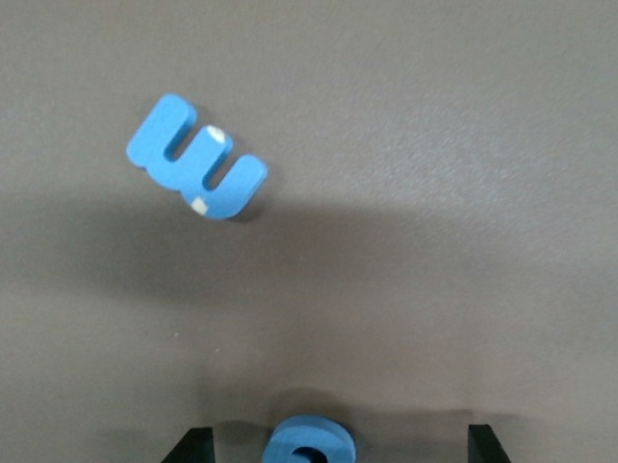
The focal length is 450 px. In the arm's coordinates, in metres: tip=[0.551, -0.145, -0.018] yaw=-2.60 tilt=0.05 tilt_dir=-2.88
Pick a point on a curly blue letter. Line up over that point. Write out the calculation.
Curly blue letter: at (307, 460)
Spot straight below the gripper: (340, 435)
Offset right in the image ≈ -0.011 m
Offset up in the image ≈ -0.001 m
Image right, in the arm's axes = (cos(yaw), sin(yaw)) = (cos(-2.60), sin(-2.60)) = (-0.857, -0.516)
Image up, in the arm's axes = (-sin(yaw), cos(yaw)) = (0.516, -0.857)
Move = offset right × image right + offset up × image up = -0.011 × (-0.857, -0.516) + (-0.001) × (0.516, -0.857) = (0.009, 0.007) m
Goal = tip + move = (0.551, -0.145) + (0.009, 0.007) = (0.560, -0.138) m
Length of the move = √(0.009² + 0.007²) = 0.011 m
Lined up already (within 0.02 m)? 0.011 < 0.02, so yes
